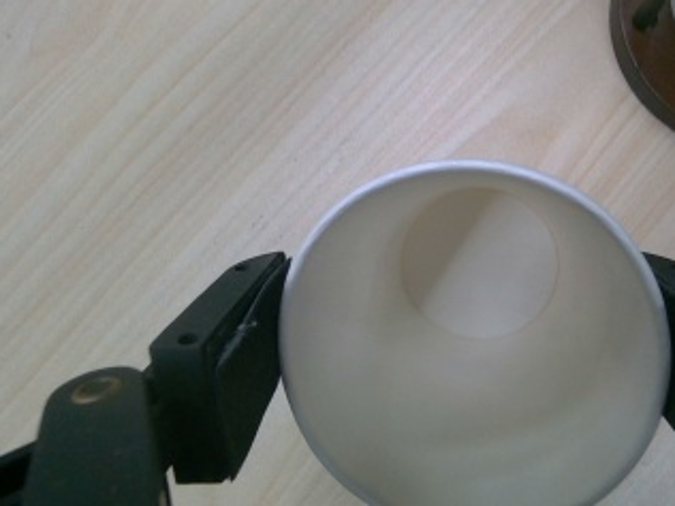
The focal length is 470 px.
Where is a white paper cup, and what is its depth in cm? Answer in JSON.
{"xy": [475, 340], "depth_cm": 11.6}
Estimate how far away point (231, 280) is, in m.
0.080
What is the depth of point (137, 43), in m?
0.186
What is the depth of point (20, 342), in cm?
18.2
